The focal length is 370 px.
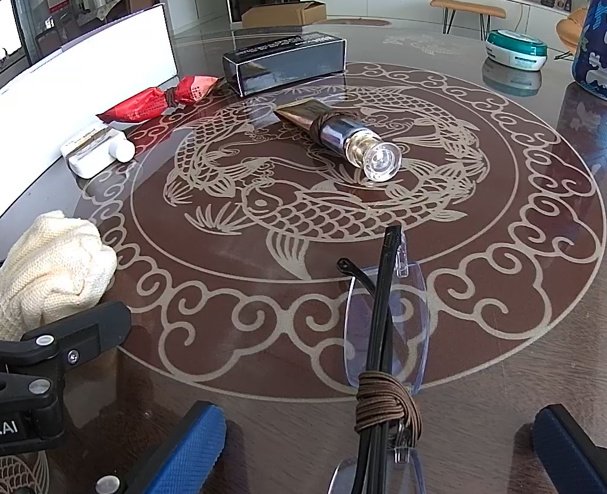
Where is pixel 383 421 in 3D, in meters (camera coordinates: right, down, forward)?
(0.019, 0.044, 0.084)

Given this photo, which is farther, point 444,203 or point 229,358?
point 444,203

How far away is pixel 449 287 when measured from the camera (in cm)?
13.8

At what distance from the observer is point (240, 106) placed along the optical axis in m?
0.29

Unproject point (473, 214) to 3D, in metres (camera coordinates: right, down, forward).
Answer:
(0.082, -0.018, 0.166)

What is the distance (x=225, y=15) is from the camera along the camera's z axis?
3.73 metres

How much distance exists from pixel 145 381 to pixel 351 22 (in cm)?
286.8

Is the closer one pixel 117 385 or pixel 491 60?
pixel 117 385

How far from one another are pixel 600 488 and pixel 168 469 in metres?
0.10

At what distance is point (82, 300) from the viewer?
0.464 ft

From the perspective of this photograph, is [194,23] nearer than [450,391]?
No

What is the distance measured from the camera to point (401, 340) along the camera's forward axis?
12.5cm

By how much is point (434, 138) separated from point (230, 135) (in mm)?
142

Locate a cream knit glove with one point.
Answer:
(55, 267)

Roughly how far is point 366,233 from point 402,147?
80 millimetres

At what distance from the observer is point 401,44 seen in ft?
1.29

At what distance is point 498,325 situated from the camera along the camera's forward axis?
122 mm

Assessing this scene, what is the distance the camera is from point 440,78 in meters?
0.30
